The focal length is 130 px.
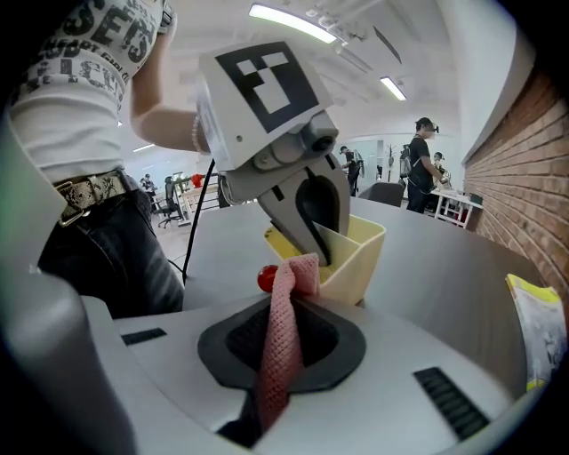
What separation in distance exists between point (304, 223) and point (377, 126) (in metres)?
5.844

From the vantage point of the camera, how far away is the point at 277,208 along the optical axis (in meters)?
0.112

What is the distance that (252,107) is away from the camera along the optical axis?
0.062 meters

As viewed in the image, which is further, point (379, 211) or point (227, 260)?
point (379, 211)

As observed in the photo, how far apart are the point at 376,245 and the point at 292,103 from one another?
0.141m

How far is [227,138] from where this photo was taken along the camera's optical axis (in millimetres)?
62

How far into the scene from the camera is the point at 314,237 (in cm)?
12.9

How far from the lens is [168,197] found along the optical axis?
243.6 cm

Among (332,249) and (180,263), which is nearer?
(332,249)

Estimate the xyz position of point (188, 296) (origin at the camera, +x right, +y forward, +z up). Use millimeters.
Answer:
(-161, 171, -115)

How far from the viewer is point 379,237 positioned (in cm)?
11.8

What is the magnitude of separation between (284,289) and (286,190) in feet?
0.262

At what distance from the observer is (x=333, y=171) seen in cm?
12.6

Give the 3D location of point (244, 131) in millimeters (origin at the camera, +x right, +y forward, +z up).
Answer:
(-24, 64, 53)

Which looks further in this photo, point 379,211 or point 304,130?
point 379,211

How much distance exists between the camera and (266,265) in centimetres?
24.4

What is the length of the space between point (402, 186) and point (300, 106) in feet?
4.466

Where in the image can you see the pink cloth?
(277, 356)
